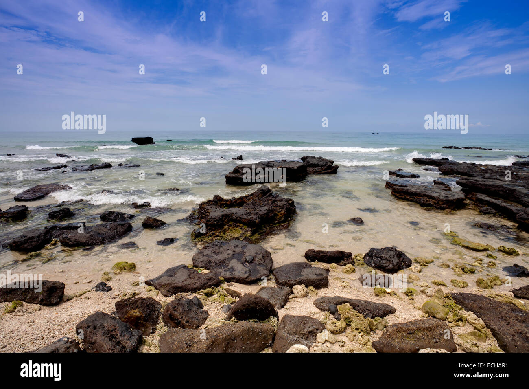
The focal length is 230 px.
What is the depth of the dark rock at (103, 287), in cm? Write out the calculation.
Edge pixels: (93, 287), (111, 289)
Physical size ≈ 36.8 cm
Apparent size = √((111 - 93)² + (289 - 287)²) = 18 px
Distance = focal length · physical size / apparent size = 230 · 36.8 / 18 = 470.2 cm
